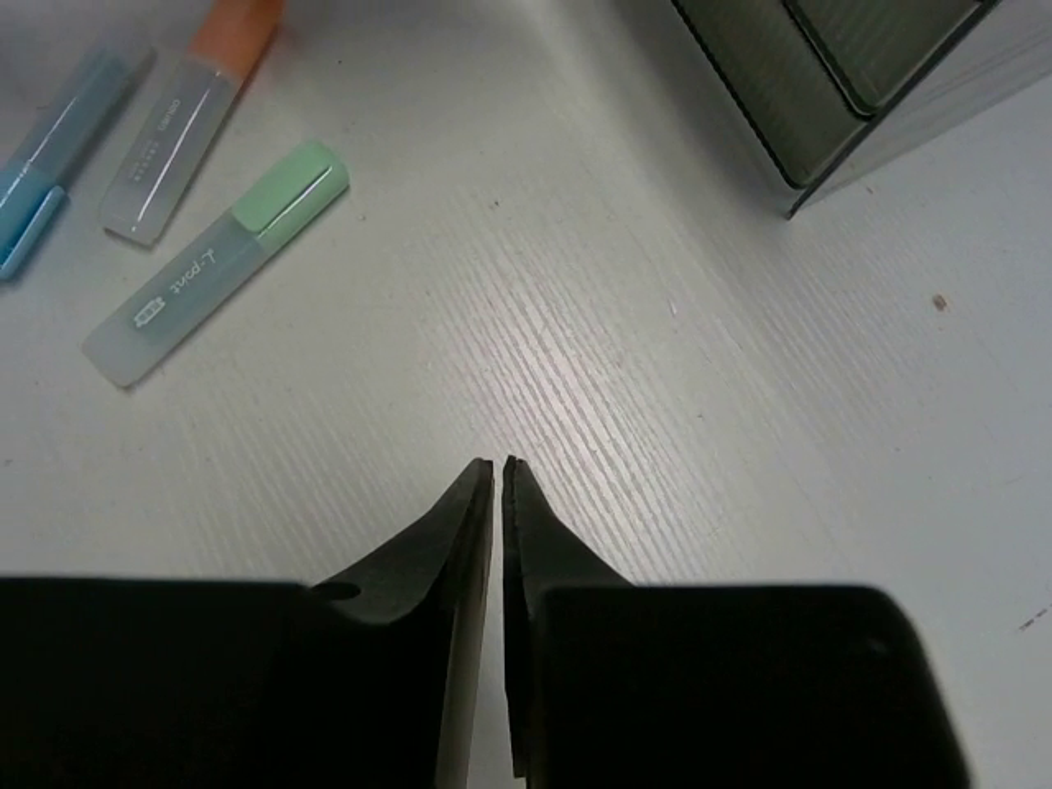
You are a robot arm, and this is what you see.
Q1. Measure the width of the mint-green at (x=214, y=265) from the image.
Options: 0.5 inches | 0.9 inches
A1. 0.9 inches

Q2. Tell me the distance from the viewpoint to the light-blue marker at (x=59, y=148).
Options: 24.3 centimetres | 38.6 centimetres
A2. 24.3 centimetres

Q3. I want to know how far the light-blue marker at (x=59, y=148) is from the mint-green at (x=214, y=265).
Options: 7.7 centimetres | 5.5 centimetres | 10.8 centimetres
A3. 7.7 centimetres

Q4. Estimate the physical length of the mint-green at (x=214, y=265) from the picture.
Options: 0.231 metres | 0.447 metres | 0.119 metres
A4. 0.119 metres

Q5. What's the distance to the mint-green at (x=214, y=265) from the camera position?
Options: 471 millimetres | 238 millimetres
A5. 238 millimetres

